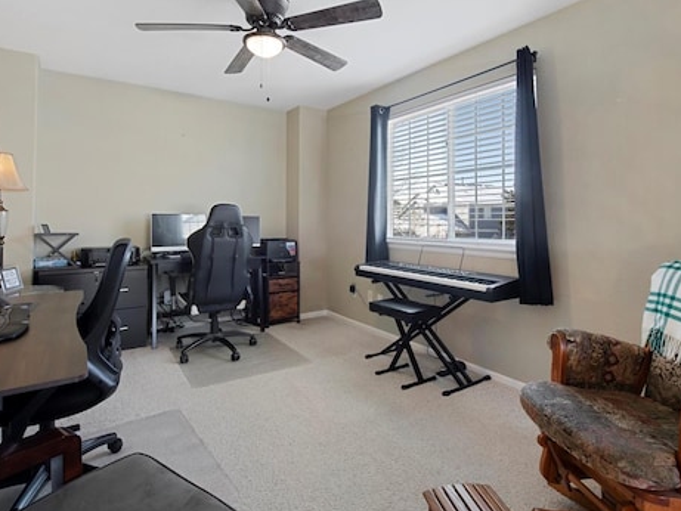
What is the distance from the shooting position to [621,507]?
1303mm

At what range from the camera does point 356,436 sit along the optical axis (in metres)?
2.15

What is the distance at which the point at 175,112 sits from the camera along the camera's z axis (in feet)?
12.9

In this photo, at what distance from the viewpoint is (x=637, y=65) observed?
2172 millimetres

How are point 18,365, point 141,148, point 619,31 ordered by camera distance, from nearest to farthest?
point 18,365 < point 619,31 < point 141,148

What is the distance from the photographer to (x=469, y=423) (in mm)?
2325

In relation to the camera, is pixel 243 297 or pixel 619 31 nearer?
pixel 619 31

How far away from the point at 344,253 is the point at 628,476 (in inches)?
134

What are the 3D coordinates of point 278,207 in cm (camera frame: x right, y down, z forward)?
(-80, -62, 476)

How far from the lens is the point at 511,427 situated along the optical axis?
2.28 meters

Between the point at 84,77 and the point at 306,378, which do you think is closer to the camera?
the point at 306,378

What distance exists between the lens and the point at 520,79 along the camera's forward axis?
8.33 ft

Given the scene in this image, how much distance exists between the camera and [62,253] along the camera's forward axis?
3404 mm

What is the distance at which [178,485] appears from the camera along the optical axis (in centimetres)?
103

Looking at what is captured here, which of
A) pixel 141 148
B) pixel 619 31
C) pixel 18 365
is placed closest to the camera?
pixel 18 365

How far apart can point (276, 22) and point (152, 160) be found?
2.34 metres

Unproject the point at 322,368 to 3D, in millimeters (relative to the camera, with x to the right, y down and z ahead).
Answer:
(-153, 901, 3088)

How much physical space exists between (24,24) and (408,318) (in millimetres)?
3431

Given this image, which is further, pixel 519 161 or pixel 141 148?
pixel 141 148

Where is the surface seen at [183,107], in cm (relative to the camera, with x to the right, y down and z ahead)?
(-172, -163, 400)

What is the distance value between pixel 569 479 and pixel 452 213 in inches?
82.8

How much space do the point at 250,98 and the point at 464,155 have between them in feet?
8.09

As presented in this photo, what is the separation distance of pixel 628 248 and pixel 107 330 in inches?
108
